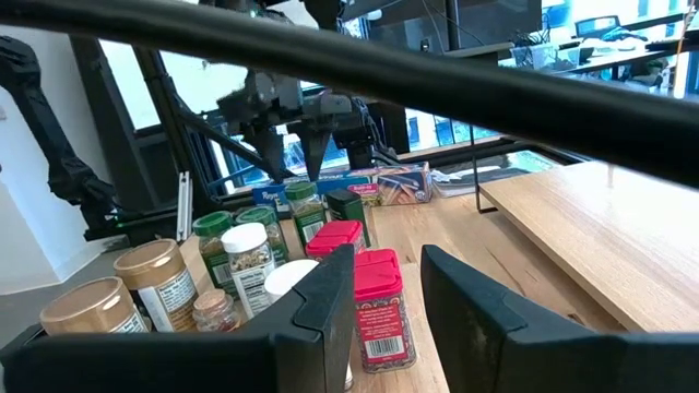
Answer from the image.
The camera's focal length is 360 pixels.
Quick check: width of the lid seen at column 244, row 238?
42 mm
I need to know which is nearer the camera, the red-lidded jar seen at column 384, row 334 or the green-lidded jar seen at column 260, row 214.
The red-lidded jar is the nearer one.
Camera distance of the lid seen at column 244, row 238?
346 mm.
